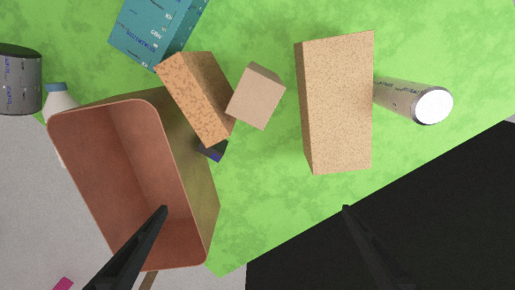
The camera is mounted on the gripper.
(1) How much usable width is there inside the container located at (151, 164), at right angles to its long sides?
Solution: Roughly 16.6 cm
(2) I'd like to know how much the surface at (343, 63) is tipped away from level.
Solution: Roughly 0 degrees
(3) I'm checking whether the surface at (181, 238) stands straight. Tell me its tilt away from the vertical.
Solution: Roughly 0 degrees
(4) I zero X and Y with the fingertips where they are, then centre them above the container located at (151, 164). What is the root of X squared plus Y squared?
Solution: Roughly 23.7 cm
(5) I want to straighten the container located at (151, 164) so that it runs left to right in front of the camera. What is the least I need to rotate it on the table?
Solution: Roughly 80 degrees
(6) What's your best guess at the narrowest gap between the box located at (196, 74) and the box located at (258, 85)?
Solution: Roughly 0.8 cm
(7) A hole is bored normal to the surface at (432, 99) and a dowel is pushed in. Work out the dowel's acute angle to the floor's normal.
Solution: Roughly 0 degrees
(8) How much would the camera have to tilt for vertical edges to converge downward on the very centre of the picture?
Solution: Roughly 24 degrees
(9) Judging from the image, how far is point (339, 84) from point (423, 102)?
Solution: Roughly 10.5 cm
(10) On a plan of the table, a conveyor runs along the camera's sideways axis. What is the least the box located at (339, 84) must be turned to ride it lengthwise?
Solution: Roughly 81 degrees
